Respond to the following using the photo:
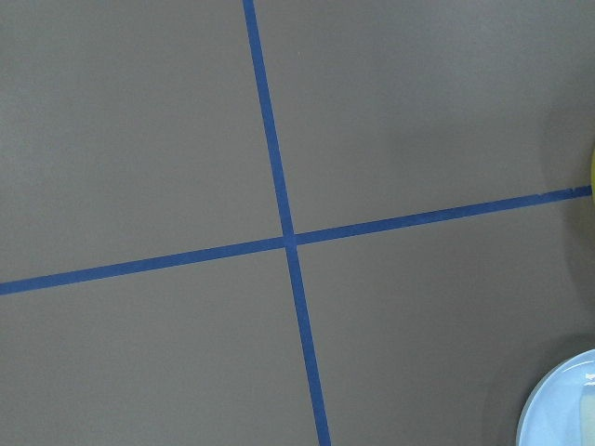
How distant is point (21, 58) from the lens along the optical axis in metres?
0.384

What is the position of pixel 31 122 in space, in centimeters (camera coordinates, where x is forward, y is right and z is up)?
(37.9, -23.5, 9.1)

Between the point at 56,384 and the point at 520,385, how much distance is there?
0.399 metres

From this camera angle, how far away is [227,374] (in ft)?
1.207

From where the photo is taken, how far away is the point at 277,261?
379mm

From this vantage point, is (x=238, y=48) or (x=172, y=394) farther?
(x=238, y=48)

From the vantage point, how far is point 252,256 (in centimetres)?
37.8

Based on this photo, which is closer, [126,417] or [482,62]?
[126,417]

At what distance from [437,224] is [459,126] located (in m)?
0.094

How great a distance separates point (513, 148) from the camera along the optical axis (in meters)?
0.399

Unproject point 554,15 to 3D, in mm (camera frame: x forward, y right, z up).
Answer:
(413, 248, 202)

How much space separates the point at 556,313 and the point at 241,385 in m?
0.287

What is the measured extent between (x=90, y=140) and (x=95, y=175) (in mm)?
31

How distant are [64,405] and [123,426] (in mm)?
52

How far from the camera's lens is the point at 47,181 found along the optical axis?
1.232 feet

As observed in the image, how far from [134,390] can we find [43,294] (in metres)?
0.113

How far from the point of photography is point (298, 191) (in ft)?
1.265

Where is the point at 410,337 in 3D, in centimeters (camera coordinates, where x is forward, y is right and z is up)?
(37.8, 9.9, -9.9)

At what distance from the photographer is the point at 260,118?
390mm

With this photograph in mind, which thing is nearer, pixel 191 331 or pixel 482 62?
pixel 191 331

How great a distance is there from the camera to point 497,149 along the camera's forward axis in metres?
0.398
